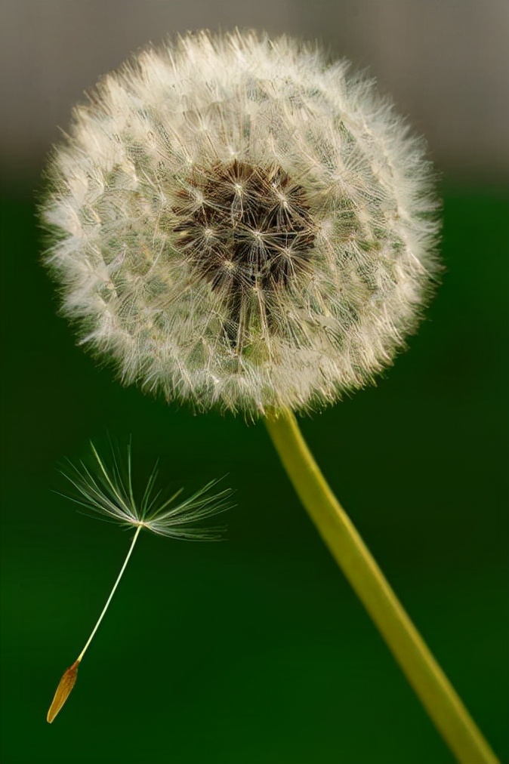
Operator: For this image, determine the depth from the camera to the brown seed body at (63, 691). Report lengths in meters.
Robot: ~0.07 m
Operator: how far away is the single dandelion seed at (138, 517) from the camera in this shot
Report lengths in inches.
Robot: ~3 in
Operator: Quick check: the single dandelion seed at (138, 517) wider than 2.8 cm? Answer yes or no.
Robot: No
